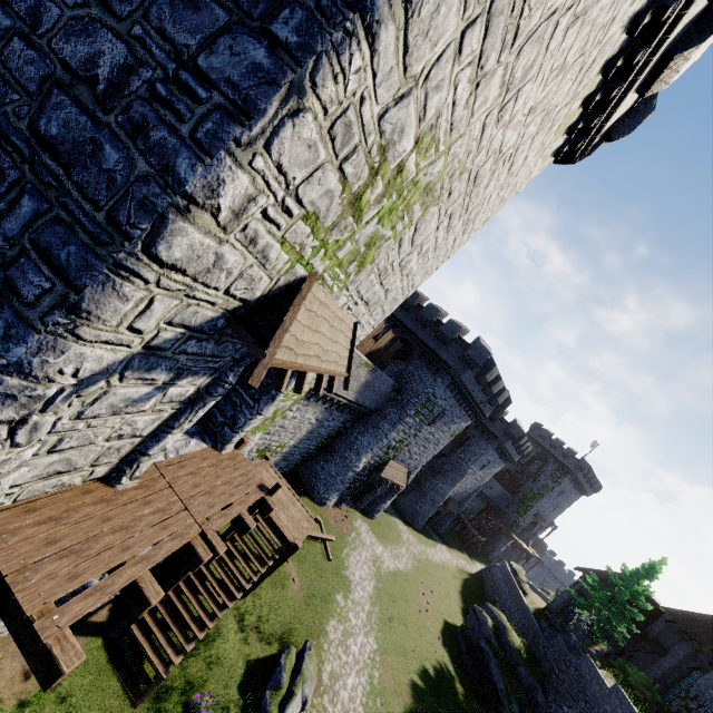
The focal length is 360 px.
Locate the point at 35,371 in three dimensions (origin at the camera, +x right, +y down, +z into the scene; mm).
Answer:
(-3020, 141, 3350)

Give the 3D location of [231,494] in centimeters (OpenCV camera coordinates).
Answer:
(-300, 330, 855)

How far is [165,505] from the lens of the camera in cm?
675

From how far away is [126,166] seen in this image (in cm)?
304

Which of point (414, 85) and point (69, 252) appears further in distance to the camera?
point (414, 85)

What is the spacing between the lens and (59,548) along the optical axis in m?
4.80

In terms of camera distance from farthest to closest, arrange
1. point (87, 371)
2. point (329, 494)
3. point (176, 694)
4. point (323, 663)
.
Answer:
point (329, 494) > point (323, 663) > point (176, 694) > point (87, 371)

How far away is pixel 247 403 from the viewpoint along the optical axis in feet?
31.0

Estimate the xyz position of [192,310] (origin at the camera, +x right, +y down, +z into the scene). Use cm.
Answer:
(-196, -55, 425)

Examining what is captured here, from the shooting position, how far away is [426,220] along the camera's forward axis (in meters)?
7.57

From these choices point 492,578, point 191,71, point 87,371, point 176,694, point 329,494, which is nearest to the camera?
point 191,71

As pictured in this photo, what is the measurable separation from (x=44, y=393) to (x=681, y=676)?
144 ft

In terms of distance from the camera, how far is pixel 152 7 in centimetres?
314

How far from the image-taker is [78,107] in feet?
10.4

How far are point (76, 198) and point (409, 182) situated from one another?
4398 mm

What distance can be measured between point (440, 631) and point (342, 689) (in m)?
15.2

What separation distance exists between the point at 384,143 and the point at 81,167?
10.5 ft

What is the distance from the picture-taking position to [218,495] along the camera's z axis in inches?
322

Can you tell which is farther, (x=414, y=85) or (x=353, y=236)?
(x=353, y=236)

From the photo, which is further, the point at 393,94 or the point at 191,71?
the point at 393,94

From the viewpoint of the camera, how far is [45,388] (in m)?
3.47

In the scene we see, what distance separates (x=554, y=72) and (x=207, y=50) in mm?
6381

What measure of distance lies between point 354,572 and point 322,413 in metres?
11.1
